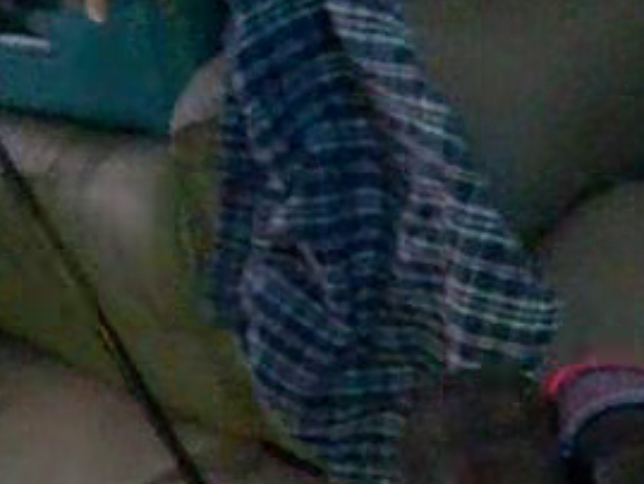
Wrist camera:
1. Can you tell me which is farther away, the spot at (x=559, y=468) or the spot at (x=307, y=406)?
spot at (x=307, y=406)
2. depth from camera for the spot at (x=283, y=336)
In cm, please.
54.4
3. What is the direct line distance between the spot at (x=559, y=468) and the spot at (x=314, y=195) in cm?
44.1
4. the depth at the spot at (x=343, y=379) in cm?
53.6
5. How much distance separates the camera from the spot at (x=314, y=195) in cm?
50.9
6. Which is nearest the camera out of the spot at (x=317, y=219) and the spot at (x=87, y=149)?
spot at (x=317, y=219)
